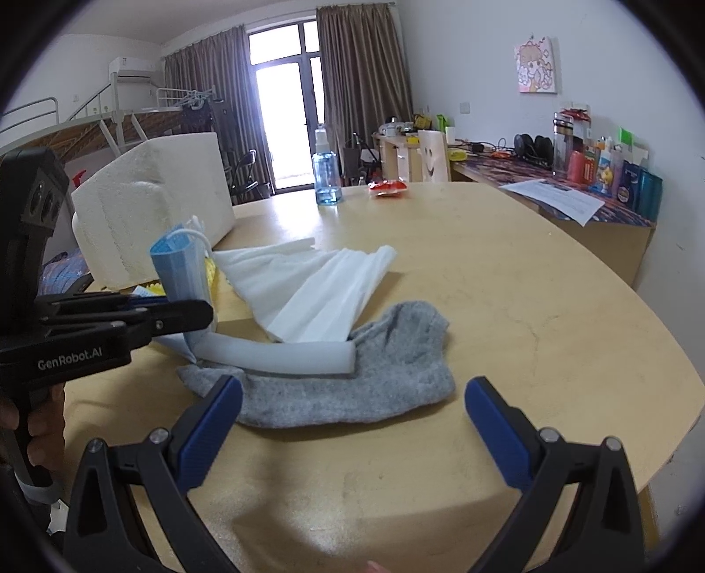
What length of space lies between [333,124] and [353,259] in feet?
11.420

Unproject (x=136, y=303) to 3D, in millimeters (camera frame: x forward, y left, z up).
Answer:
(130, 137, -2)

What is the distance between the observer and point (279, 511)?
0.092 meters

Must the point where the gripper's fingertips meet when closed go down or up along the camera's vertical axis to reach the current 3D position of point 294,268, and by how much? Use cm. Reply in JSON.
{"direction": "up", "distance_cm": 6.1}

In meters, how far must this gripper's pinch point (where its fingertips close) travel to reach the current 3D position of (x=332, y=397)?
0.017

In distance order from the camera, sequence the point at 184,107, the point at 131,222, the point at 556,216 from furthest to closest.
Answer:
the point at 184,107 → the point at 556,216 → the point at 131,222

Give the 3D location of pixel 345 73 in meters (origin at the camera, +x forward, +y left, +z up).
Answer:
(2.490, 0.097, 2.833)

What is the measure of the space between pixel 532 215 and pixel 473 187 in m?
0.168

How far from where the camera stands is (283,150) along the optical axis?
3.260m

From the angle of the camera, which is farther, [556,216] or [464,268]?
[556,216]

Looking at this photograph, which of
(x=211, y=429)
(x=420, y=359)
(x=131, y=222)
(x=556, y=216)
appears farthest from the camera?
(x=556, y=216)

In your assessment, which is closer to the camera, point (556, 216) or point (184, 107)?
point (556, 216)

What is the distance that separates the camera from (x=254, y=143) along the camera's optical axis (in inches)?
118.40

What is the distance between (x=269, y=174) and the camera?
331.4 cm

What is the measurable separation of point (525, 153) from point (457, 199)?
772 millimetres

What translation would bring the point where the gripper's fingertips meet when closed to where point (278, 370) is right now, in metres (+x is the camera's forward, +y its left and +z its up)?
(0.021, 0.045, -0.004)

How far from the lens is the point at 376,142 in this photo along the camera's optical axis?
2829 mm

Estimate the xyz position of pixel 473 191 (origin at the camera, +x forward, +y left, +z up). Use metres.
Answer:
(0.451, -0.231, 0.208)

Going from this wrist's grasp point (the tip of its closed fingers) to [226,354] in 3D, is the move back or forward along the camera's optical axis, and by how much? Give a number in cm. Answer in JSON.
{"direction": "forward", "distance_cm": 2.4}

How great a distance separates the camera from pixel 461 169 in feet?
2.343

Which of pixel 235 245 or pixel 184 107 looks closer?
pixel 235 245

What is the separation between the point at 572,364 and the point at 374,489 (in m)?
0.148

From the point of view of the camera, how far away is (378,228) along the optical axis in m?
0.323

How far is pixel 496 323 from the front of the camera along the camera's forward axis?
6.90 inches

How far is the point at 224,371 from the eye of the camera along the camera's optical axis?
0.136m

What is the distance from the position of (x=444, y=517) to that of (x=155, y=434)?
117mm

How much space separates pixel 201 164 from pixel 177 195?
79 millimetres
